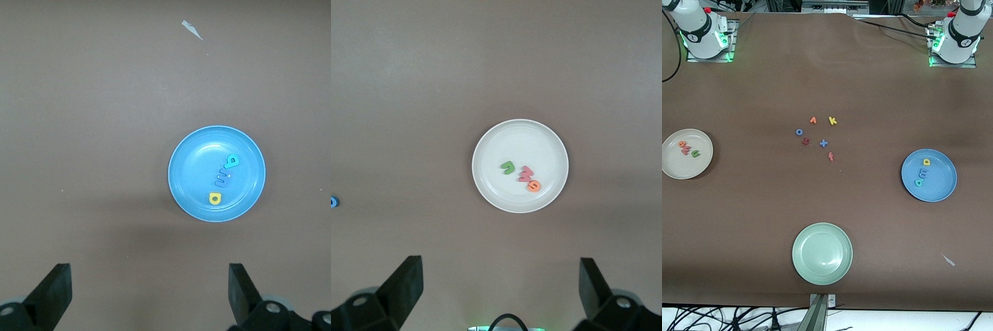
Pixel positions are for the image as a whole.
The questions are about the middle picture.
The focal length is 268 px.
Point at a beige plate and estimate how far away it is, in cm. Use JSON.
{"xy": [498, 146], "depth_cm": 55.7}
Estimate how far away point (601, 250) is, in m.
0.617
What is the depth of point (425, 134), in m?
0.554
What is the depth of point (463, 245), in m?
0.610
